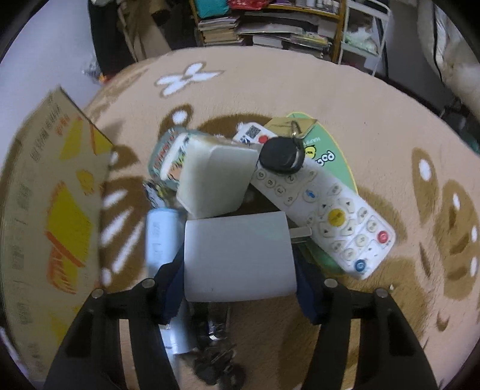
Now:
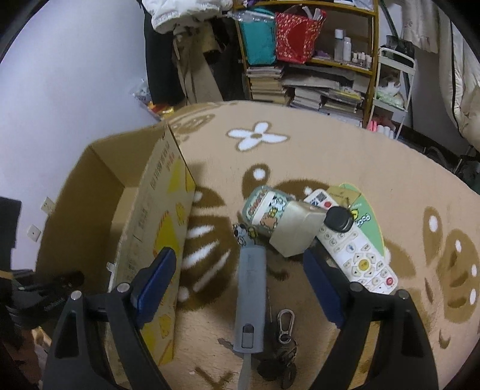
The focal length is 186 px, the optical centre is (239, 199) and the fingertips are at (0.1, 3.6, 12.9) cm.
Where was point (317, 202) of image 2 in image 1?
[248, 138]
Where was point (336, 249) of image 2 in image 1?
[287, 200]
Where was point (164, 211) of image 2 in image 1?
[57, 183]
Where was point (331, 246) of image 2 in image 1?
[279, 197]
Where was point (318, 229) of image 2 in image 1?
[250, 173]
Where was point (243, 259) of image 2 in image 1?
[149, 229]
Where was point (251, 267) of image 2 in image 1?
[156, 240]
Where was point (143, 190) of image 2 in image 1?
[20, 165]
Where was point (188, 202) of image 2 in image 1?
[101, 166]
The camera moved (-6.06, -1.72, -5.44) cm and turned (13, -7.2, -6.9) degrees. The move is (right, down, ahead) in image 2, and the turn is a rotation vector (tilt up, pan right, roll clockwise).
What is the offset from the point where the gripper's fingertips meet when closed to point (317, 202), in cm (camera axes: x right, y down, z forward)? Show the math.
Same point in image 1: (248, 138)
Lens distortion: too large to triangulate
Depth ≈ 20.5 cm
Right of the camera ≈ 9.1 cm
Down from the camera ≈ 0.3 cm
From the fingertips = (right, down, depth) - fingertips = (9.1, 0.3, 20.5) - (0.1, 3.6, 12.9) = (9.0, -3.3, 7.6) cm
Would the fingertips close on that exact spot? no
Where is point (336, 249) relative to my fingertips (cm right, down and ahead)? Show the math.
Same point in image 1: (287, 200)
Lens distortion: too large to triangulate
Depth ≈ 17.0 cm
Right of the camera ≈ 10.1 cm
Down from the camera ≈ 5.2 cm
From the fingertips = (right, down, depth) - fingertips = (10.1, 5.2, 17.0) - (0.1, 3.6, 12.9) = (10.0, 1.6, 4.1) cm
Would the fingertips close on that exact spot? no
